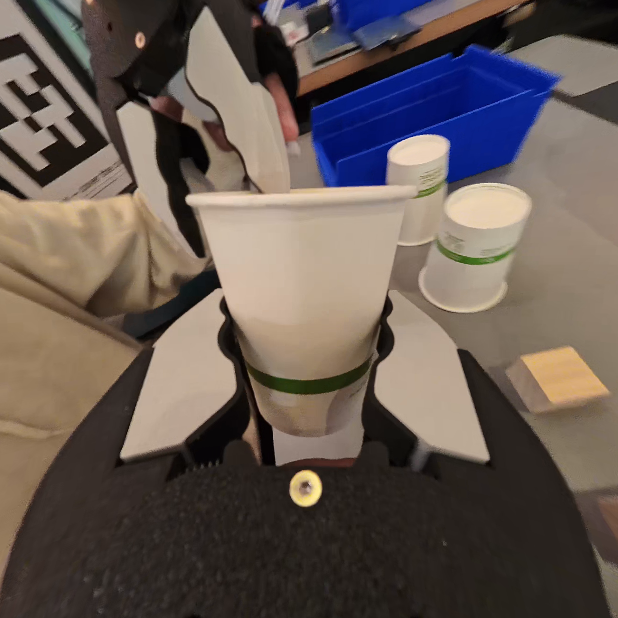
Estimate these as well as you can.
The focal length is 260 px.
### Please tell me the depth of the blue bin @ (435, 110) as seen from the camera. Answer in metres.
Roughly 0.496 m.

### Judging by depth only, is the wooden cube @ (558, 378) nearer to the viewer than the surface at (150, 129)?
No

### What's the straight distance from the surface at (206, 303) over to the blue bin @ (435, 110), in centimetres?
approx 61.1 cm

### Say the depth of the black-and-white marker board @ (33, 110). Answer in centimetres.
That's 40.0 cm.

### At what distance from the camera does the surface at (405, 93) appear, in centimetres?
Close to 46.9 cm.

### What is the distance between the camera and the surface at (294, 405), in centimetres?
About 11.8 cm from the camera.

